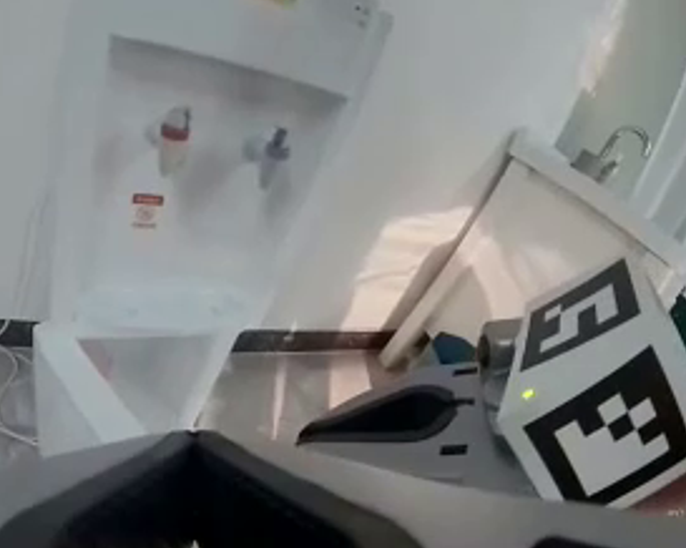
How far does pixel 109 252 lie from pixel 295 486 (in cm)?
38.0

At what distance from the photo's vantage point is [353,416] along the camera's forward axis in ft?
0.765

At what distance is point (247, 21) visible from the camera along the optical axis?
0.271 m

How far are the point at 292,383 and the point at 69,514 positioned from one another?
41.82 inches

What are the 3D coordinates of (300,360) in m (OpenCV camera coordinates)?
(-0.121, 0.264, 1.160)

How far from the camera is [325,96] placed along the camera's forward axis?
378 millimetres

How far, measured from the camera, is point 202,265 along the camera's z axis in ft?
1.478

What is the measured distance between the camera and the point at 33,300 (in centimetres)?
60.6

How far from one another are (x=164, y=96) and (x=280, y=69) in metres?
0.109

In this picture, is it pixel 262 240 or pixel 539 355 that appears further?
pixel 262 240

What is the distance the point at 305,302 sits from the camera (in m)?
1.034

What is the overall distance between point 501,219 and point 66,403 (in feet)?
3.542

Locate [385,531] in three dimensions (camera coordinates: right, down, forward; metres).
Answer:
(0.011, 0.046, 0.065)

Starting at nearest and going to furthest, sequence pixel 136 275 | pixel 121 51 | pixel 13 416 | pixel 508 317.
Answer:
1. pixel 121 51
2. pixel 136 275
3. pixel 13 416
4. pixel 508 317

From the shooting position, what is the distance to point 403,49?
2.277ft

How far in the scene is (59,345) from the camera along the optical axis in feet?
1.151

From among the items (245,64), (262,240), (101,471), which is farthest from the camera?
(262,240)

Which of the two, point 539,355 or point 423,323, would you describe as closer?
point 539,355

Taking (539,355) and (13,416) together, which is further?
(13,416)

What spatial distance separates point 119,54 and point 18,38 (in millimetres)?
323

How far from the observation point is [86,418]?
311mm

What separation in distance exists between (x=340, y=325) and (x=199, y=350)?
0.620 m

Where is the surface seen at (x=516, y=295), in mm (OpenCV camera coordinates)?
(462, 57, 1059)
